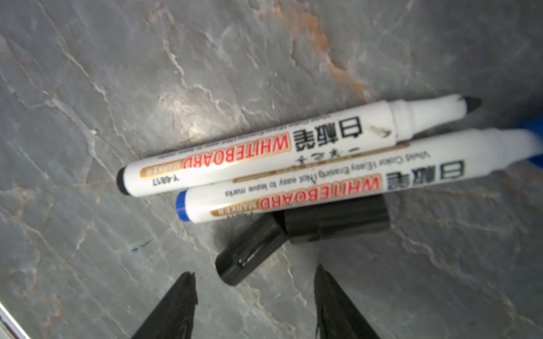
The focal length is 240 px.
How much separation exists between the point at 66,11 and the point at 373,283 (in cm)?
16.2

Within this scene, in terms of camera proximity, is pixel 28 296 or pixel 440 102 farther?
pixel 28 296

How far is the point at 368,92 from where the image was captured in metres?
0.079

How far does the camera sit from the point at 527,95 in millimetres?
74

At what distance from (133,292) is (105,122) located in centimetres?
8.9

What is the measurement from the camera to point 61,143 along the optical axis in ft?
0.345

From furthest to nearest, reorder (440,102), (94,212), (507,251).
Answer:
(94,212) > (507,251) > (440,102)

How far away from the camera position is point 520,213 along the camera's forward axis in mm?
86

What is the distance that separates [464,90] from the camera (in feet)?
0.248

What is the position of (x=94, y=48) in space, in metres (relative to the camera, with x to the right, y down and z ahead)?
(-0.072, -0.046, 0.088)

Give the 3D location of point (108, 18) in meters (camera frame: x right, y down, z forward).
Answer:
(-0.063, -0.055, 0.083)

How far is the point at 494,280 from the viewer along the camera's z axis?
96mm

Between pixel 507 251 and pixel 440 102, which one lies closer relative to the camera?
pixel 440 102

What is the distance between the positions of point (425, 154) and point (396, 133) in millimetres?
10

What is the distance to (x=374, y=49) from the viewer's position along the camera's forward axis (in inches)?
2.95

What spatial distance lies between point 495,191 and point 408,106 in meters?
0.045

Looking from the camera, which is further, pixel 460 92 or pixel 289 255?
pixel 289 255

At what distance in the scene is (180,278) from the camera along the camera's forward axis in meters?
0.085

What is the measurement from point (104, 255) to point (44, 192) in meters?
0.044

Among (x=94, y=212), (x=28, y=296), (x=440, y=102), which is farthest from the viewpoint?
(x=28, y=296)

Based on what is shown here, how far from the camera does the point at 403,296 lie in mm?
104

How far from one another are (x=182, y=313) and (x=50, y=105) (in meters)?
0.103

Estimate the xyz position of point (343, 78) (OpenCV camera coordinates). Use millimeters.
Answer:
(24, -29, 79)
